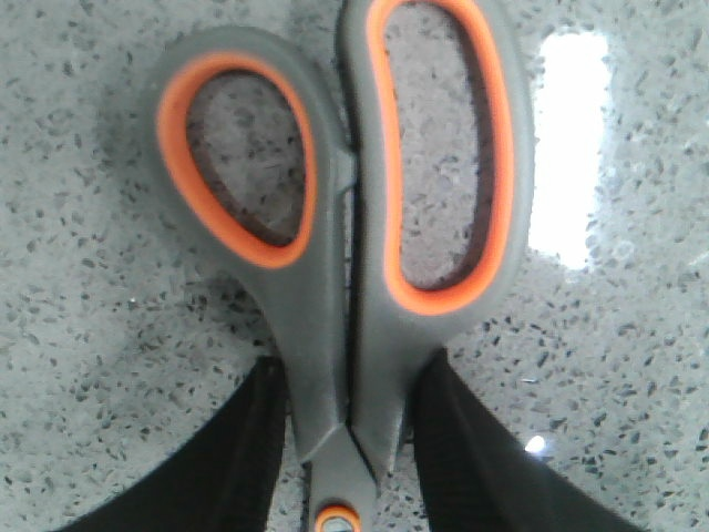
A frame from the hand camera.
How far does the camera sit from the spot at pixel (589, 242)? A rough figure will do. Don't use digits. twelve centimetres
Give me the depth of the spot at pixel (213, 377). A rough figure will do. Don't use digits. thirteen centimetres
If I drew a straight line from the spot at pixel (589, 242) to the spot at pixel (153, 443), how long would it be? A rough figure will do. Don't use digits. eleven centimetres
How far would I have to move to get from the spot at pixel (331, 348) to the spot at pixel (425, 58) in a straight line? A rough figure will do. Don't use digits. six centimetres
